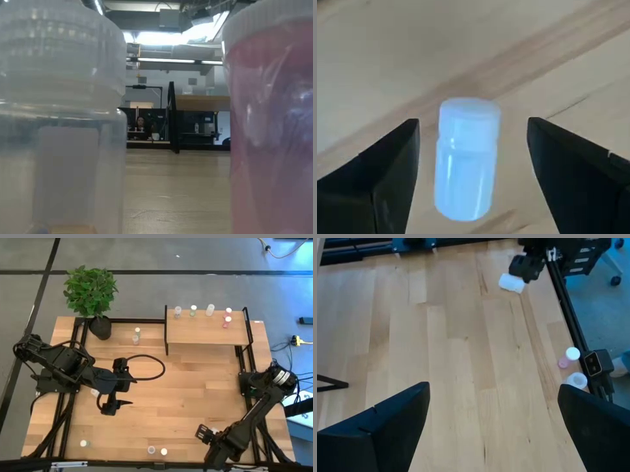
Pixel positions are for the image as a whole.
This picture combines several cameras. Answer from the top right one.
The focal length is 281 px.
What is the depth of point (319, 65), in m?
0.157
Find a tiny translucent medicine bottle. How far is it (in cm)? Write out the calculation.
Pixel: (463, 167)
Opposite edges: (436, 157), (496, 161)
Apparent span = √((496 - 436)² + (161 - 157)²) = 60 px
Physical span ≈ 3.2 cm
Depth = focal length · physical span / apparent span = 281 · 3.2 / 60 = 15.0 cm
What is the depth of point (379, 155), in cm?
7.3
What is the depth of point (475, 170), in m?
0.144
